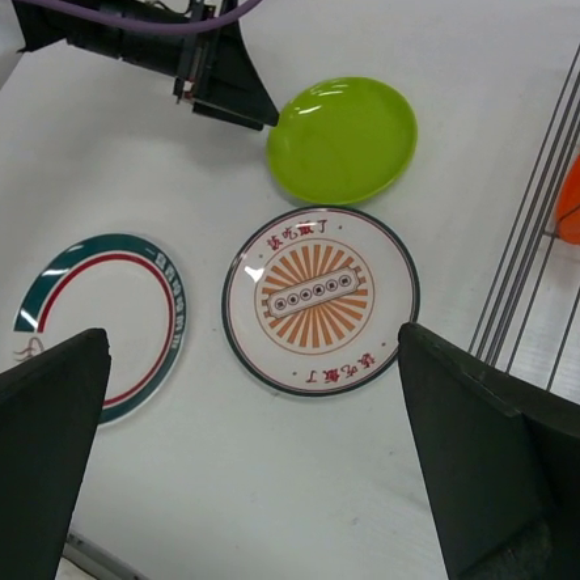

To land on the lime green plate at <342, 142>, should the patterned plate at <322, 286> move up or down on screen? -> up
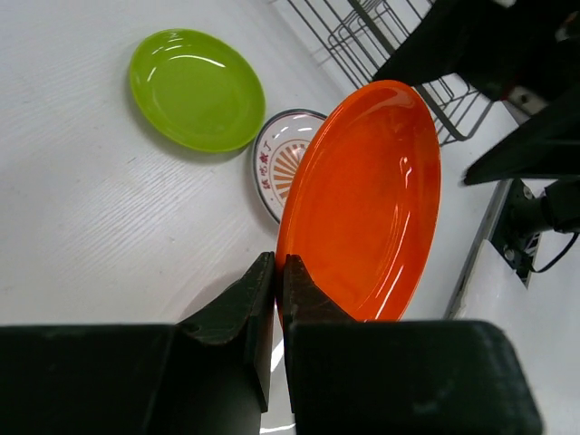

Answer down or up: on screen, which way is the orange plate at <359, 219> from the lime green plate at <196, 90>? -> down
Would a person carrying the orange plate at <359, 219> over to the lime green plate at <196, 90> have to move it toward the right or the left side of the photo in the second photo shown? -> left
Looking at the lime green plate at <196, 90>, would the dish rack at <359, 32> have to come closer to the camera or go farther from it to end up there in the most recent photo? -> closer
